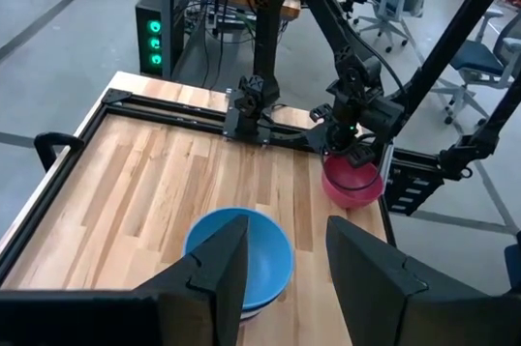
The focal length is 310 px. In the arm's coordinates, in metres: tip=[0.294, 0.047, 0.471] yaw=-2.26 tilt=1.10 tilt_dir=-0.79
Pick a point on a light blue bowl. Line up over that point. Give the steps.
Light blue bowl: pixel (269, 249)
Going straight down, the gripper lands: below the picture
Offset right in the picture ≈ 0.059 m
Offset up in the picture ≈ 0.173 m
Picture right, in the arm's axes = (cos(yaw), sin(yaw)) = (cos(-2.26), sin(-2.26)) = (-0.636, -0.772)
Picture up, in the arm's axes = (-sin(yaw), cos(yaw)) = (0.772, -0.636)
Move = offset right · picture right + offset up · picture up = 0.059 · (-0.636, -0.772) + 0.173 · (0.772, -0.636) = (0.096, -0.156) m
Target = tip + move = (0.294, 0.047) + (0.096, -0.156) = (0.390, -0.109) m
Distance to move = √(0.096² + (-0.156)²) = 0.183 m
Lined up already (within 0.02 m)? 0.183 ≥ 0.02, so no
